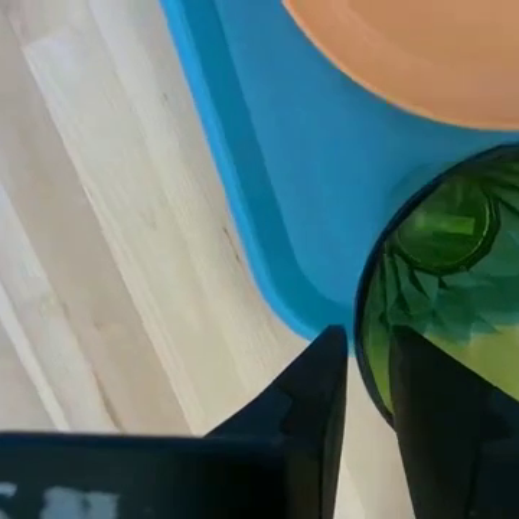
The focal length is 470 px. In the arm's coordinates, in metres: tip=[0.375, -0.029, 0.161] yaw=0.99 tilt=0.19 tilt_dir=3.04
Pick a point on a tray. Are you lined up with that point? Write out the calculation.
Tray: at (325, 156)
Where the gripper would land: (365, 246)
Gap right in the image ≈ -0.023 m
Gap up in the image ≈ 0.052 m
Image right, in the arm's axes = (cos(yaw), sin(yaw)) = (cos(0.99), sin(0.99)) = (0.549, 0.836)
Image up, in the arm's axes = (-sin(yaw), cos(yaw)) = (-0.836, 0.549)
Move = gap right × image right + gap up × image up = -0.023 × (0.549, 0.836) + 0.052 × (-0.836, 0.549) = (-0.056, 0.009) m
Target = tip + move = (0.375, -0.029) + (-0.056, 0.009) = (0.319, -0.020) m
Length of the move = √((-0.056)² + 0.009²) = 0.057 m
Lined up (within 0.02 m)? 0.057 ≥ 0.02, so no
